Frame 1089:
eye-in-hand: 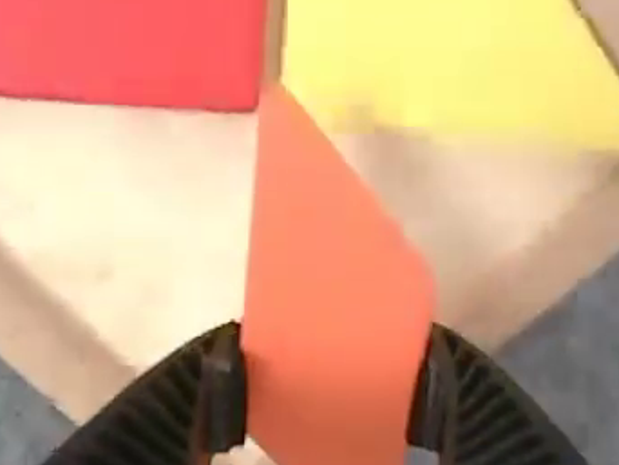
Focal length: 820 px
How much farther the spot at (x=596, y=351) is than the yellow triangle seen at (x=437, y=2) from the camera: 1.4 inches.
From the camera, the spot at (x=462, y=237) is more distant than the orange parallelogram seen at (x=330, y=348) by 1.3 inches.
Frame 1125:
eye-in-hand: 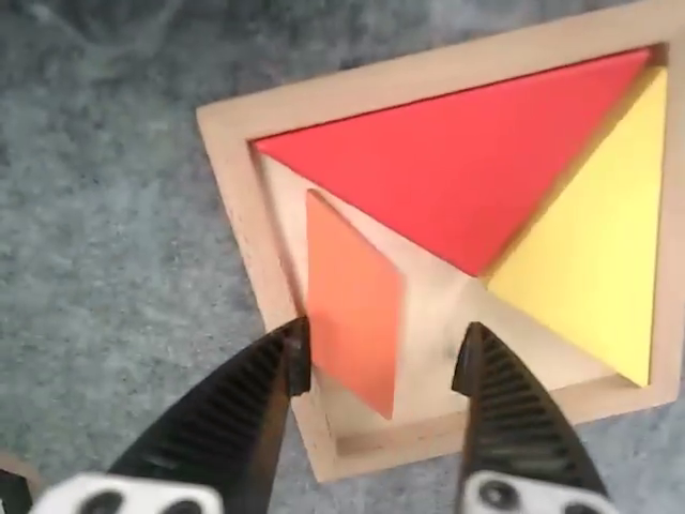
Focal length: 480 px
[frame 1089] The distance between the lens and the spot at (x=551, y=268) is 6.0 inches.
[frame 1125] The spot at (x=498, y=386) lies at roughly 4.0 inches from the camera.
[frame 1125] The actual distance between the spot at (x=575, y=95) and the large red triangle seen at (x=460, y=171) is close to 1.3 inches.
